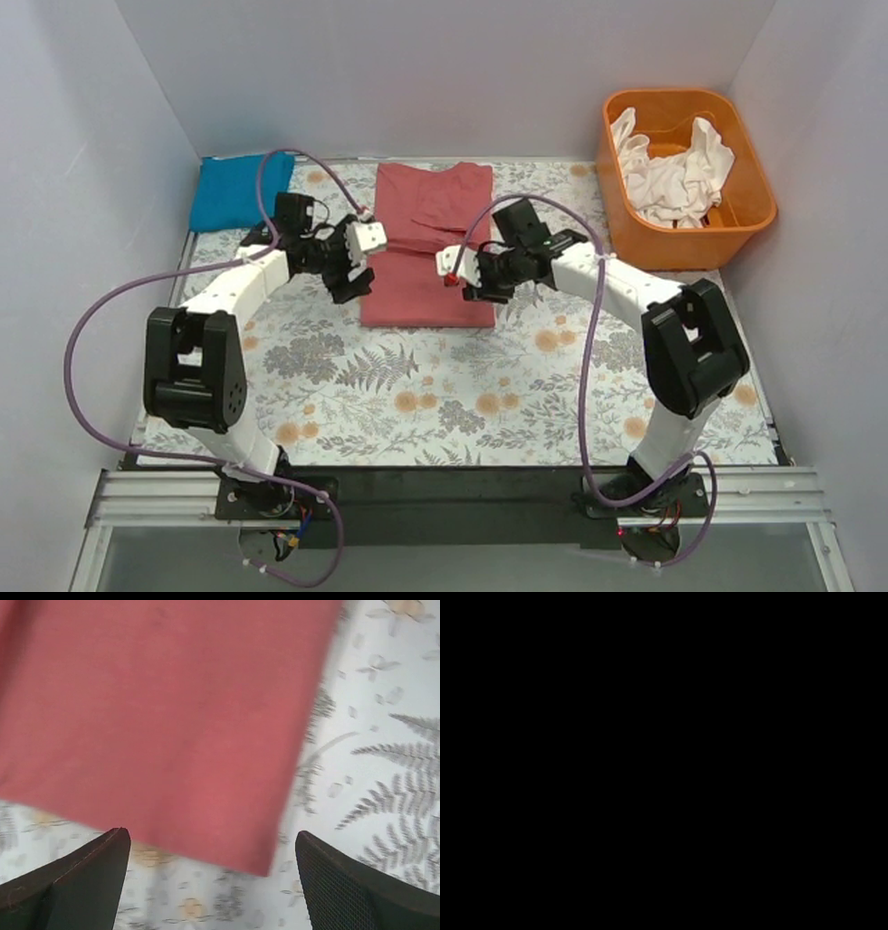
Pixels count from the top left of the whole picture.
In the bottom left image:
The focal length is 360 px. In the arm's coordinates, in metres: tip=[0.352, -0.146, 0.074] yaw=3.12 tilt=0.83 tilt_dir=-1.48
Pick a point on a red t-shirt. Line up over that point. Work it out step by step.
Red t-shirt: at (139, 701)
Spot straight below the gripper: (222, 820)
Offset right in the picture ≈ -0.047 m
Offset up in the picture ≈ 0.068 m
Picture right, in the arm's axes = (cos(yaw), sin(yaw)) = (cos(3.12), sin(3.12)) = (-1.000, 0.022)
Picture up, in the arm's axes = (-sin(yaw), cos(yaw)) = (-0.022, -1.000)
Move = offset right * picture right + offset up * picture up = -0.047 * (-1.000, 0.022) + 0.068 * (-0.022, -1.000) = (0.046, -0.069) m
Target = tip + move = (0.352, -0.146) + (0.046, -0.069) = (0.398, -0.215) m
Length of the move = sqrt(0.046^2 + (-0.069)^2) = 0.083 m
Lined up to begin with (within 0.02 m)? 0.083 >= 0.02, so no
